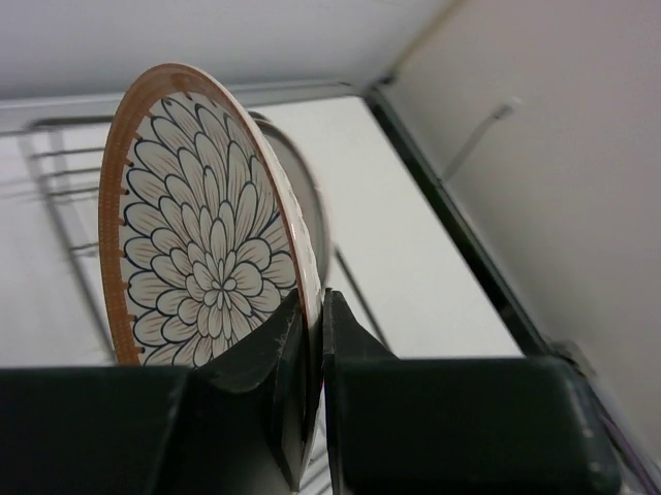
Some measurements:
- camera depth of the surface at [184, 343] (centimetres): 20.8
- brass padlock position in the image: not found
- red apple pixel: can't see any red apple
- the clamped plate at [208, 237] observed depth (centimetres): 19.0
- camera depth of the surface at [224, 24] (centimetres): 53.7
